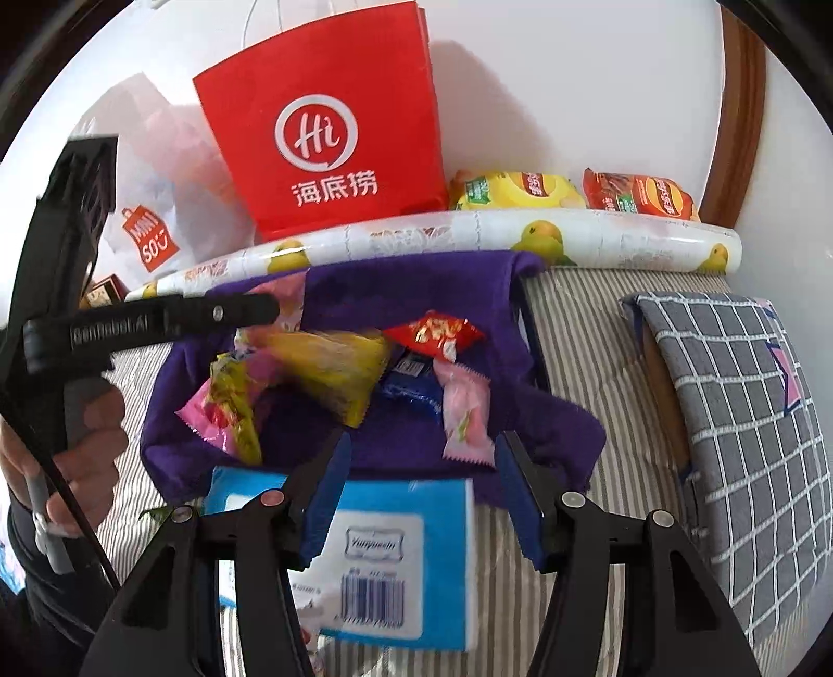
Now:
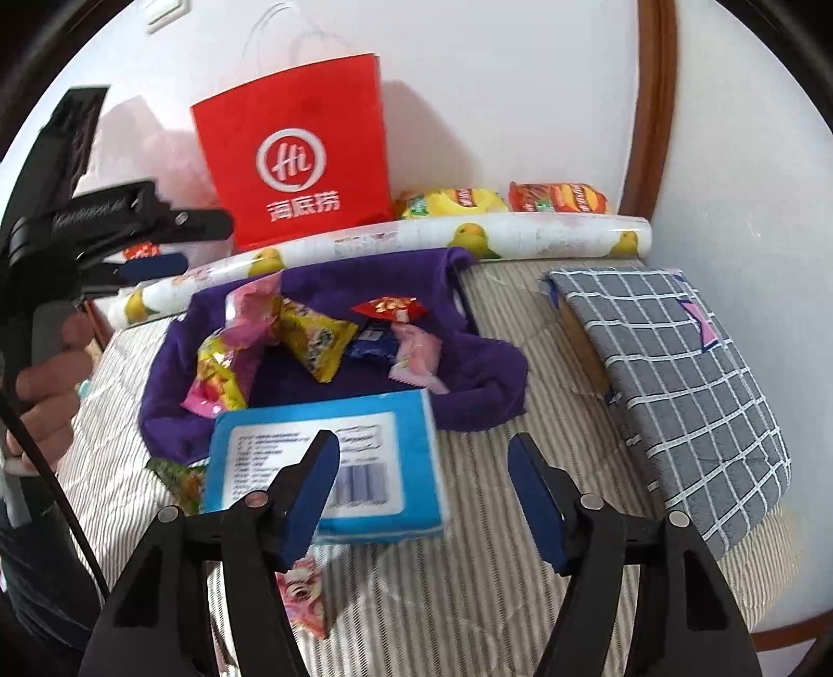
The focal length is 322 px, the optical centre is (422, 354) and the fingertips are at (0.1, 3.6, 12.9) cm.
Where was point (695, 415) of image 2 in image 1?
[765, 501]
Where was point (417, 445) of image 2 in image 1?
[448, 560]
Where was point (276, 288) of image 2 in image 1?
[299, 290]
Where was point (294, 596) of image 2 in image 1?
out of view
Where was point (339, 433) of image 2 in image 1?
[353, 532]
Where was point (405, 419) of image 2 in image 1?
[439, 526]
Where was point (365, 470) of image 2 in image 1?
[380, 587]
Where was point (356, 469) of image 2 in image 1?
[370, 584]
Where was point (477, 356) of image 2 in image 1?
[543, 419]
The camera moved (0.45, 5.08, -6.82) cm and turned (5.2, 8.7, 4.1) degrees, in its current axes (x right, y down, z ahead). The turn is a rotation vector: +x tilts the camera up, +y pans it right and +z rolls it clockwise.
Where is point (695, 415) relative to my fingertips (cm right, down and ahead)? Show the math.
Same point in image 1: (765, 501)
Lens distortion: too large to triangulate
Depth ≈ 21.0 cm
Right of the camera ≈ 24.7 cm
Down from the camera ≈ 5.5 cm
Offset = (right, down, depth) − fingertips = (24.7, 5.5, 21.0) − (0.1, 3.6, 12.9) = (24.6, 1.9, 8.1) cm
If I closed now, would that point be between the fingertips? no
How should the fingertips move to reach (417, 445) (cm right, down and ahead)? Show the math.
Same point in image 1: (448, 560)
Lens distortion: too large to triangulate
Depth ≈ 18.2 cm
Right of the camera ≈ -0.3 cm
Down from the camera ≈ 5.3 cm
Offset = (right, down, depth) − fingertips = (-0.3, 5.3, 18.2) − (0.1, 3.6, 12.9) = (-0.4, 1.7, 5.3) cm
If I closed now, would that point be between the fingertips? no
